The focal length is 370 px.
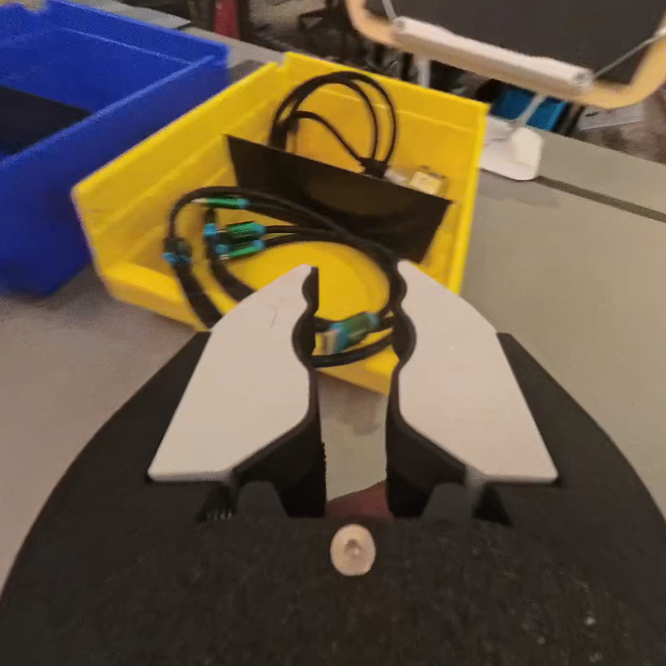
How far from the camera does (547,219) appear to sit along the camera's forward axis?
1.311 ft

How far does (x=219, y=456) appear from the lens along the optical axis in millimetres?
69

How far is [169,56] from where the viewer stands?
1.219 ft

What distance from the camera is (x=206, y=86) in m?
0.34

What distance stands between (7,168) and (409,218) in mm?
262

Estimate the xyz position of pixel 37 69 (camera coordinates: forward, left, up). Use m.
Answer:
(0.383, 0.309, 0.281)

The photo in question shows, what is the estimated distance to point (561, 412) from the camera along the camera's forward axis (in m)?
0.07

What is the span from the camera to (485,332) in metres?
0.09

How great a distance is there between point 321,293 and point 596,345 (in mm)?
237

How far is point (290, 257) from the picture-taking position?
1.077 feet

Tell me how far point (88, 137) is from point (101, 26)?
241mm

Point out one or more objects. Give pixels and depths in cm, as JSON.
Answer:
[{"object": "small metallic box", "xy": [429, 180], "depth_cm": 35.9}, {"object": "blue bin", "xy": [37, 189], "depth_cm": 23.4}, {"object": "white stand", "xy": [515, 151], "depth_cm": 48.0}, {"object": "yellow bin", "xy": [146, 218], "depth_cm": 25.1}]

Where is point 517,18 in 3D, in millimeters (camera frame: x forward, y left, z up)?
(322, -186, 315)

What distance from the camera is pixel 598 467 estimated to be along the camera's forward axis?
63mm

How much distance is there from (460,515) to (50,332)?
303mm
